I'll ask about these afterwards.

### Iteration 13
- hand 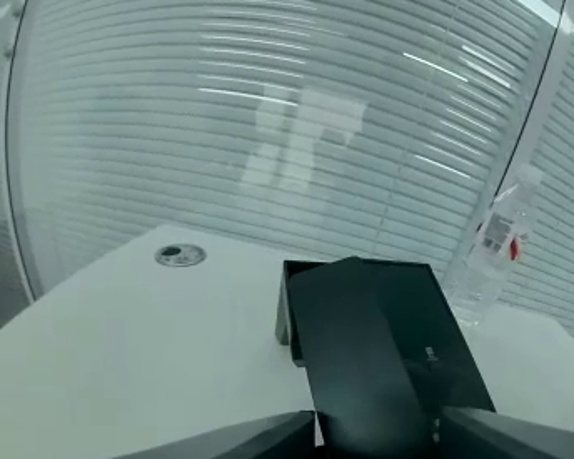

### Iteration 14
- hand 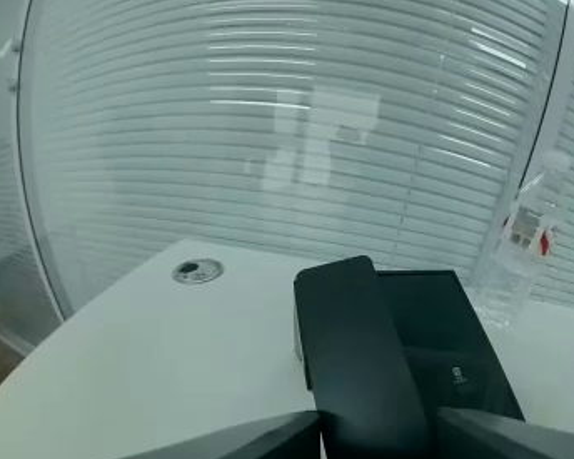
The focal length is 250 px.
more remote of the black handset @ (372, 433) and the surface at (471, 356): The surface at (471, 356)
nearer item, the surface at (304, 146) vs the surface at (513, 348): The surface at (513, 348)
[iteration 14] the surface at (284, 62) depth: 36.3 cm
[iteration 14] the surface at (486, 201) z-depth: 32.4 cm
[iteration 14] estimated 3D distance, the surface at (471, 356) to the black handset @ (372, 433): 8.2 cm
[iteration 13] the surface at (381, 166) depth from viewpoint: 38.4 cm
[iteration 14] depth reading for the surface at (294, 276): 34.5 cm
